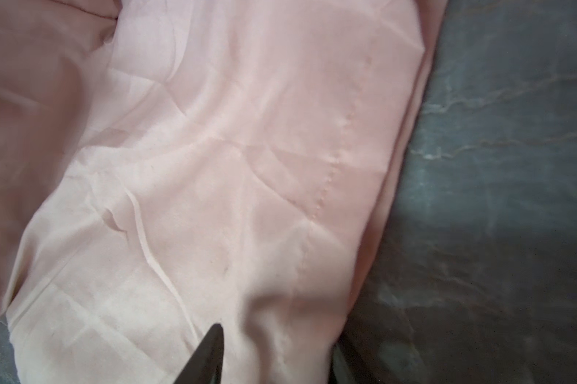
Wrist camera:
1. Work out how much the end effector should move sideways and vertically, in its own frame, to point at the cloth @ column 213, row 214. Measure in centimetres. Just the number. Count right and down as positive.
[-2.6, -2.8]
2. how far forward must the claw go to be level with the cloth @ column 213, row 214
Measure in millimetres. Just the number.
42
